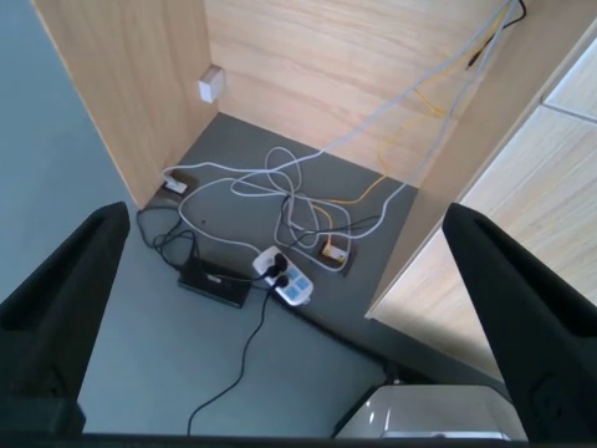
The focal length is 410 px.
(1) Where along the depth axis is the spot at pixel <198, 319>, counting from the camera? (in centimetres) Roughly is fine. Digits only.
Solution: 103
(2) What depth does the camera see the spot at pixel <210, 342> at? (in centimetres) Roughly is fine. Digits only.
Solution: 101
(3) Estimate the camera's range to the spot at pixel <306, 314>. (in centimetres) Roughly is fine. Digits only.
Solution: 106
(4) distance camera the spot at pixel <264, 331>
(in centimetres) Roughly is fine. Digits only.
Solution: 103
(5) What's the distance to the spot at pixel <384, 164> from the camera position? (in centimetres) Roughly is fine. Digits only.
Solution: 122
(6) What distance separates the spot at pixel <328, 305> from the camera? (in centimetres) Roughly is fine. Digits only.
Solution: 108
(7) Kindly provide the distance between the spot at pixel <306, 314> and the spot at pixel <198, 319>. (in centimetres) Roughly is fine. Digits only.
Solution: 28
